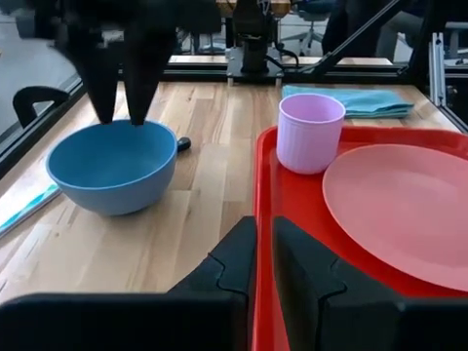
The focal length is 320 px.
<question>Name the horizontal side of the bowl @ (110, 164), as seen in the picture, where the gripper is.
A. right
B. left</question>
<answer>A</answer>
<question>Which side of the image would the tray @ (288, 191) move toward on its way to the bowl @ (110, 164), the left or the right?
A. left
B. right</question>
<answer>A</answer>
